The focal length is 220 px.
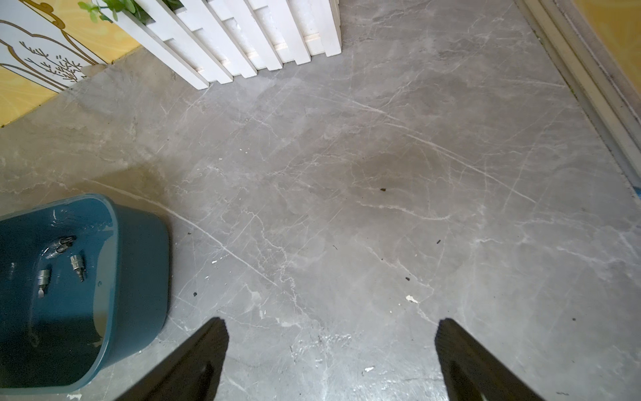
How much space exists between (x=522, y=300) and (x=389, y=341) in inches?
4.36

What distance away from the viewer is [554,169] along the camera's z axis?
19.1cm

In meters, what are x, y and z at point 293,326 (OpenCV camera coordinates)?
(-0.033, 0.114, 0.220)

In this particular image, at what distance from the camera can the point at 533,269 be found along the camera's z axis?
0.182 metres

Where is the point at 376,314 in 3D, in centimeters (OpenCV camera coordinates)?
(4.4, 9.5, 20.4)

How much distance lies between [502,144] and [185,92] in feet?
1.277

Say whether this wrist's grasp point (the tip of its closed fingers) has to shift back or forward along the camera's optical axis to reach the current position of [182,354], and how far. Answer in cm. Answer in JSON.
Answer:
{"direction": "back", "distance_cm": 2.2}

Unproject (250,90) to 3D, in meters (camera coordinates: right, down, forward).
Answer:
(-0.099, -0.132, 0.290)

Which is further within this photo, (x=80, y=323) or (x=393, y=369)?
(x=80, y=323)

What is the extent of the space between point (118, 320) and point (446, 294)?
0.287 metres

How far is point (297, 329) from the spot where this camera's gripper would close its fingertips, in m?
0.143

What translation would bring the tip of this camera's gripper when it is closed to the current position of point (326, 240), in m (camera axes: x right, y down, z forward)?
(-0.001, -0.014, 0.133)

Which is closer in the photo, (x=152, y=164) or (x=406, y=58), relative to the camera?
(x=406, y=58)

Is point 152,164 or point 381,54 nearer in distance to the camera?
point 381,54

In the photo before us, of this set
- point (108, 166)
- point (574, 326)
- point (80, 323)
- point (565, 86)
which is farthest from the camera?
point (108, 166)

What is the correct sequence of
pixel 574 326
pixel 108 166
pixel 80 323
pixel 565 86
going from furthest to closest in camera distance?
pixel 108 166
pixel 80 323
pixel 565 86
pixel 574 326

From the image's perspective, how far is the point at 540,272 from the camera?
0.180 metres

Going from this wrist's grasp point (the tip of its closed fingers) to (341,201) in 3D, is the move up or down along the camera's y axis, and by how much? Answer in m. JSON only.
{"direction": "up", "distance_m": 0.050}

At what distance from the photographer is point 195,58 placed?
0.265m

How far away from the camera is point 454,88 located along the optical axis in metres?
0.225

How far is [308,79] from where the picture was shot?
10.64 inches

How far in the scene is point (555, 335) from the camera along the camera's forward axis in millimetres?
171

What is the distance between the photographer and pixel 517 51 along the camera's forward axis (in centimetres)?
21.7

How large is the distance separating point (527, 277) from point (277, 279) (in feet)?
0.718

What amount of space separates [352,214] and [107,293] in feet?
1.047

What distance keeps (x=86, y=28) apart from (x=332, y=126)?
1.418 ft

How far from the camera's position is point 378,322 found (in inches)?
7.97
